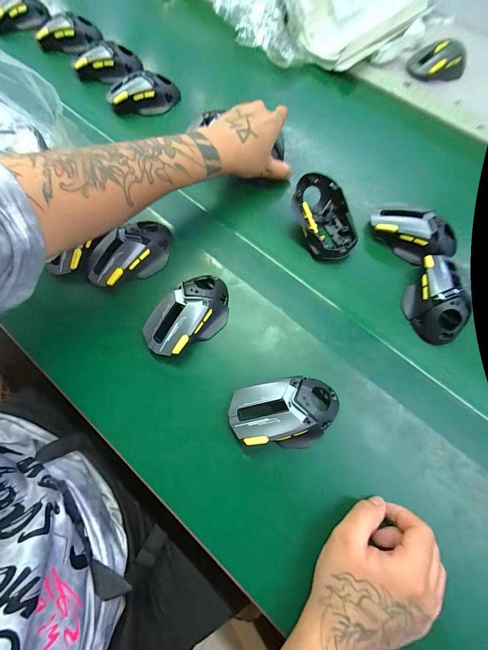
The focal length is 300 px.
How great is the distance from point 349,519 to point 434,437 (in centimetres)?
13.2

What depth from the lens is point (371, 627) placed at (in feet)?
0.79

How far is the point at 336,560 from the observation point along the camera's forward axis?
10.52 inches

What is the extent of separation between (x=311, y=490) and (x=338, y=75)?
0.65 metres

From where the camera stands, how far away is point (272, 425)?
313 mm

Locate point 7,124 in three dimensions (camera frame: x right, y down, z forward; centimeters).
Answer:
(-29.0, -24.6, 37.3)

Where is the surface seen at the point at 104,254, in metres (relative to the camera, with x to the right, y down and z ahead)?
(-0.179, -0.090, 0.392)

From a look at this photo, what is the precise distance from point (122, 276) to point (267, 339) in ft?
0.65

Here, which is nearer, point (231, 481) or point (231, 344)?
point (231, 481)

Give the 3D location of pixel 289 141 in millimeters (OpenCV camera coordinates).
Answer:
(101, -410, 680)

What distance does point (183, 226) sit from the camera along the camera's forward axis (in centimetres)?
44.2

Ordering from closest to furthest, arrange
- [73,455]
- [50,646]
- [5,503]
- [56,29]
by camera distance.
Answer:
[50,646]
[5,503]
[73,455]
[56,29]

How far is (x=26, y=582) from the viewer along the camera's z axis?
0.740 feet

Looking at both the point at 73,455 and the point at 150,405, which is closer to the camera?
the point at 150,405

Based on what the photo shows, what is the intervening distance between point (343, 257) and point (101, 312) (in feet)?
1.08

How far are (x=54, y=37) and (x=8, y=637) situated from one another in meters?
0.82

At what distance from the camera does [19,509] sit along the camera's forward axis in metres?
0.28

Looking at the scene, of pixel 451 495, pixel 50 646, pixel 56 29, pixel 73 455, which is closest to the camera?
pixel 50 646

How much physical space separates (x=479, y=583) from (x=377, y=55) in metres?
0.74

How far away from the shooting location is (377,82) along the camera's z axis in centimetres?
52.1

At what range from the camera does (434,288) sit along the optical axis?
1.187ft

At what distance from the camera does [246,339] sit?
377 mm
